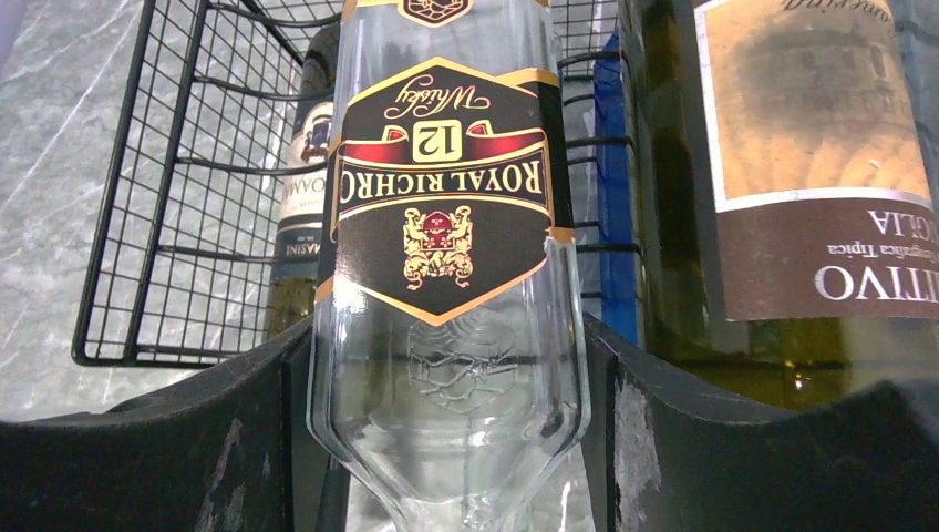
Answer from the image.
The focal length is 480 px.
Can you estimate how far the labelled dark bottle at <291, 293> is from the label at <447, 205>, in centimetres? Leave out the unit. 15.1
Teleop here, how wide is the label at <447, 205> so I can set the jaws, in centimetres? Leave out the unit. 6.1
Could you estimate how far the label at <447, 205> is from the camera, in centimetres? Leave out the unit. 11.4
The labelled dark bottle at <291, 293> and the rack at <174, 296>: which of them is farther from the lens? rack
